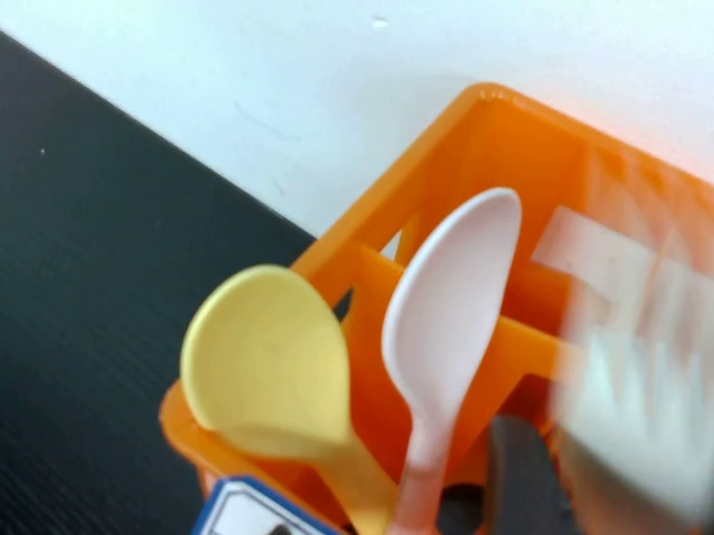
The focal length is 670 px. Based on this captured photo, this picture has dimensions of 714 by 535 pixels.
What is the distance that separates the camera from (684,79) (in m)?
0.194

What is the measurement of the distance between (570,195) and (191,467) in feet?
0.562

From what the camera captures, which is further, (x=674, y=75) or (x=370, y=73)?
(x=370, y=73)

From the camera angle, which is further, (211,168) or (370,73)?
(211,168)

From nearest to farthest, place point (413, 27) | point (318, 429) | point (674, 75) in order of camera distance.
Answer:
1. point (318, 429)
2. point (674, 75)
3. point (413, 27)

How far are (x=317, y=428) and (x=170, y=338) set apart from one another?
0.169 m

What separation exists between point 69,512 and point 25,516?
15 mm

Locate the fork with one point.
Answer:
[630, 380]

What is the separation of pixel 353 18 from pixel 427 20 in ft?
0.108

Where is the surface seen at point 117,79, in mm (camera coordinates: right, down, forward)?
(-127, -109, 366)

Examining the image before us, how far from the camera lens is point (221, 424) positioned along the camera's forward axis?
5.20 inches

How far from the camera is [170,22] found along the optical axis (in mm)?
314

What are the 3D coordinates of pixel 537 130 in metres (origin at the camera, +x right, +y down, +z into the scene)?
(0.056, -0.047, 0.210)

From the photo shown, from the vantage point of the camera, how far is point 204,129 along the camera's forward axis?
1.147 ft

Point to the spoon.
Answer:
[452, 290]

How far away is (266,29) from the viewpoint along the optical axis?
28.0cm

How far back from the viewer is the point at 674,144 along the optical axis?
206 mm

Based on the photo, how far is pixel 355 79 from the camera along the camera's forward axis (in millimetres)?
269

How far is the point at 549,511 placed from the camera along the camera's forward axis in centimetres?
8.4
